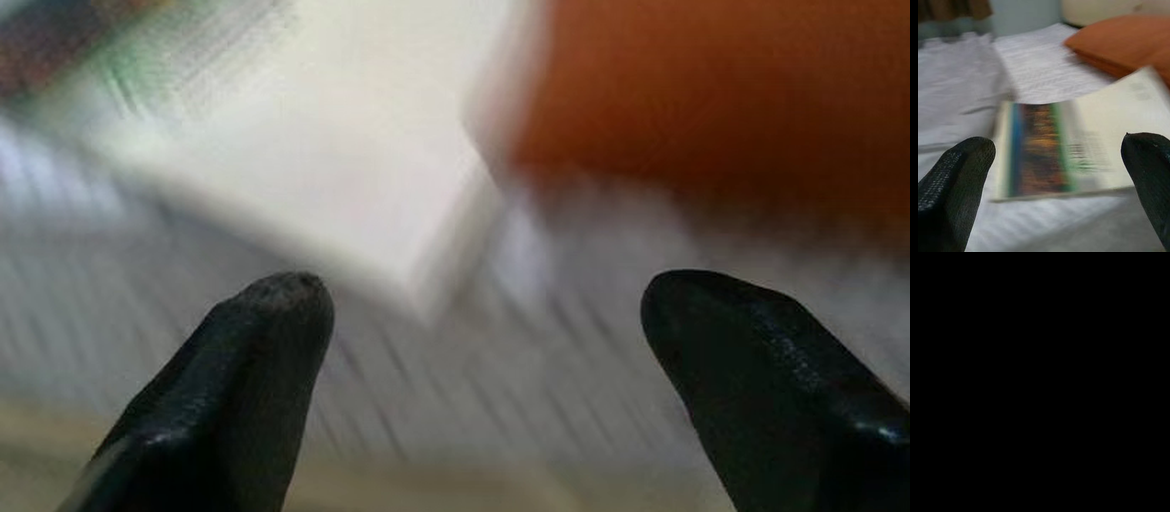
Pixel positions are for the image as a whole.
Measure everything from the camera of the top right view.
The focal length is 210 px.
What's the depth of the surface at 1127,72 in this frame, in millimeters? Somewhere near 404 millimeters.
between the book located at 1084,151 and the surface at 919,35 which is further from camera The surface at 919,35 is the more distant one.
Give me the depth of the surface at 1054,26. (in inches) It's 39.6 inches away.
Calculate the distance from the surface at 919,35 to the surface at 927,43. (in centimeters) 6.3 centimeters or so.
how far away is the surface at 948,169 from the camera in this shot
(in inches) Maybe 2.6 inches.
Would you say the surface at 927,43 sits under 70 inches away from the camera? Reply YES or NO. YES
